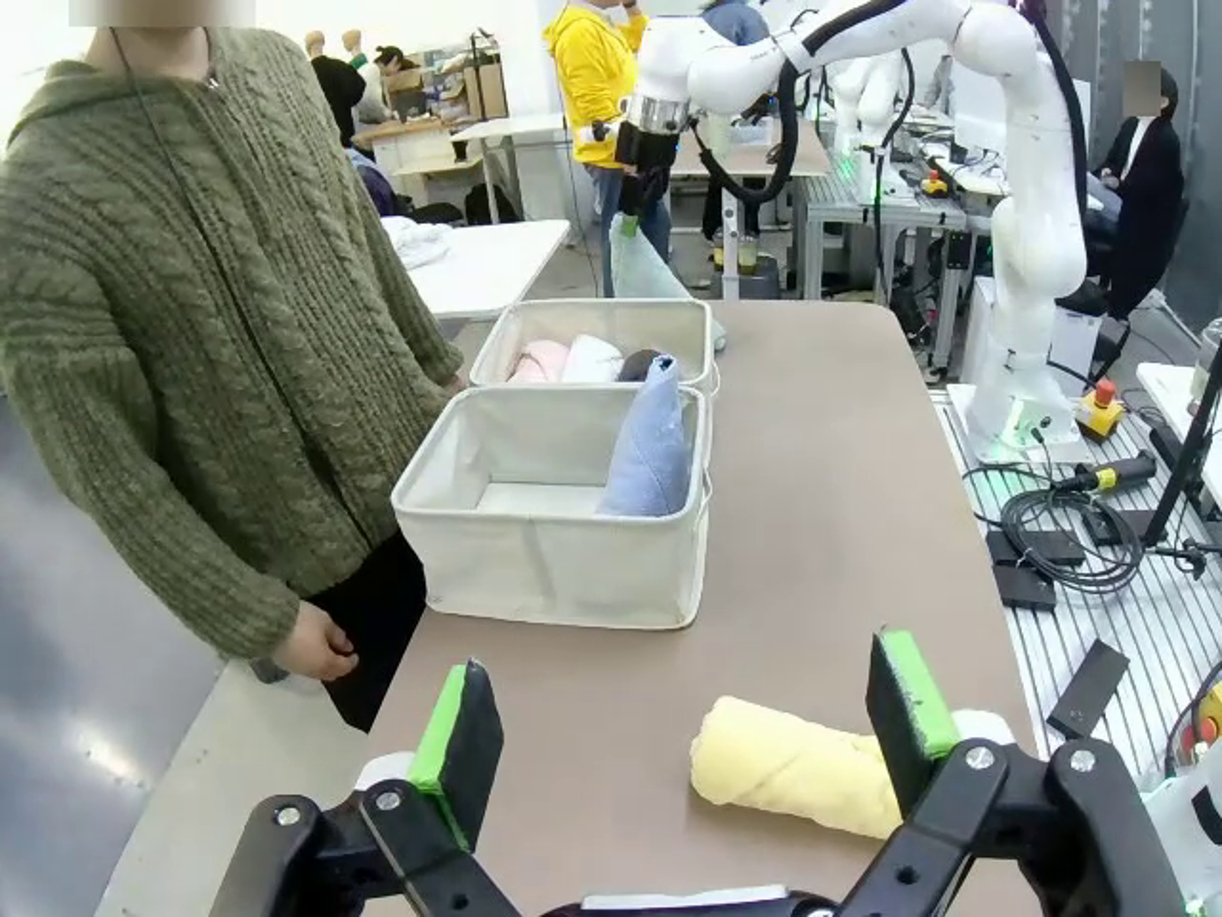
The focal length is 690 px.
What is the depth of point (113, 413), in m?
0.443
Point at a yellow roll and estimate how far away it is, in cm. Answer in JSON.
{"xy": [793, 763], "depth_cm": 44.8}
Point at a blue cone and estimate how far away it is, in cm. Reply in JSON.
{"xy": [650, 444], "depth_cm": 66.2}
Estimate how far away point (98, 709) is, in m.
1.595
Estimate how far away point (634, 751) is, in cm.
54.9
